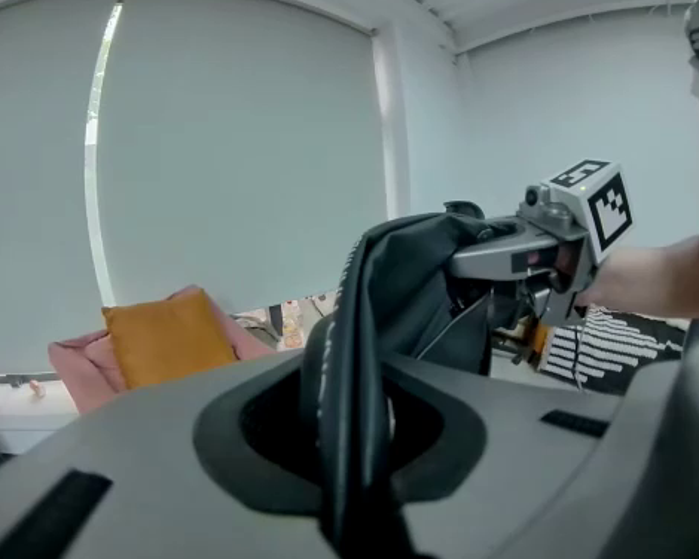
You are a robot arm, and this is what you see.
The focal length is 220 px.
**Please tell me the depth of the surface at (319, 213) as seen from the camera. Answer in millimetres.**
1206

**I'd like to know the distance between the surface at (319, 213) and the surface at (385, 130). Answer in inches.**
30.1

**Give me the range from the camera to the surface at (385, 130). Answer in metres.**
1.291

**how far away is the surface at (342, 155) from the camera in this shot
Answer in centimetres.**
119.0

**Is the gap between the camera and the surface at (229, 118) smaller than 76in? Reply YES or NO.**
YES.

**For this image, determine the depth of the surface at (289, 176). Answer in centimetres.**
105.1

